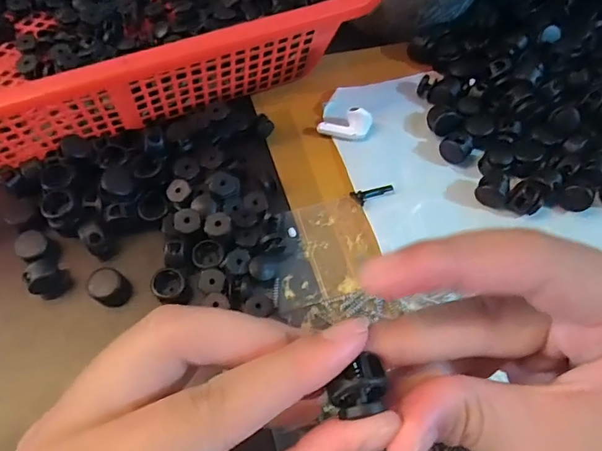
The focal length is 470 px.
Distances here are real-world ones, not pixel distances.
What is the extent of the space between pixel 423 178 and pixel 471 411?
170 millimetres

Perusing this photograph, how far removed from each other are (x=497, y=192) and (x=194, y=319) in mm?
193

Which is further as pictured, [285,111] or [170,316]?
[285,111]

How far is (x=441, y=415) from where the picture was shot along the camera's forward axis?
126 mm

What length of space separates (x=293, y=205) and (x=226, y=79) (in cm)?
8.2

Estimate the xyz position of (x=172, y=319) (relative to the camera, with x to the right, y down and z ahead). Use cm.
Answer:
(-3.5, 2.6, 12.9)

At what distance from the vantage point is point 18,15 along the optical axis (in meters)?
0.32

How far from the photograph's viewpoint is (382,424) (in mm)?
123

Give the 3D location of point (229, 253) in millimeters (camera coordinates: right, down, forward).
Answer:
(-37, 14, 242)

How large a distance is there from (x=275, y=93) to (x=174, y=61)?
3.36 inches

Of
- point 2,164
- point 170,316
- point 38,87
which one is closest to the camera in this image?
point 170,316

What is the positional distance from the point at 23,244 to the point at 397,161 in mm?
209

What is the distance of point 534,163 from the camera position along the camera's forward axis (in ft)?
0.87

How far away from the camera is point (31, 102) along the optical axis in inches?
8.40

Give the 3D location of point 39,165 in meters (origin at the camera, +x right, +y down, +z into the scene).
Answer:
(-0.142, -0.032, 0.255)

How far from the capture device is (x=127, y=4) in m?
0.32

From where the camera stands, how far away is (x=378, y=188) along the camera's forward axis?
26.6 centimetres

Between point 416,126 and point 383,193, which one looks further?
point 416,126

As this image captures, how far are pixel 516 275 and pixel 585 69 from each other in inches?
8.89

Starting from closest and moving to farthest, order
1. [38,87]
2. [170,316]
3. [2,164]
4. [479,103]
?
[170,316]
[38,87]
[2,164]
[479,103]

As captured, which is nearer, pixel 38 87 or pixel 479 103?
pixel 38 87

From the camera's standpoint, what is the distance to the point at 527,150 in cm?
27.2

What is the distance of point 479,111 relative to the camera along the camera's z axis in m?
0.29
